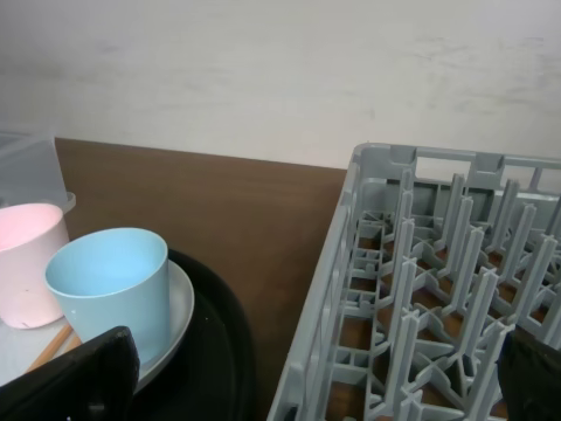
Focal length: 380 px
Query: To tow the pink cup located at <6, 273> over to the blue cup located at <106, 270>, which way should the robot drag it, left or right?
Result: right
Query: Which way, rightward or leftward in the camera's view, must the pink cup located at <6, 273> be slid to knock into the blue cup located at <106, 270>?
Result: rightward
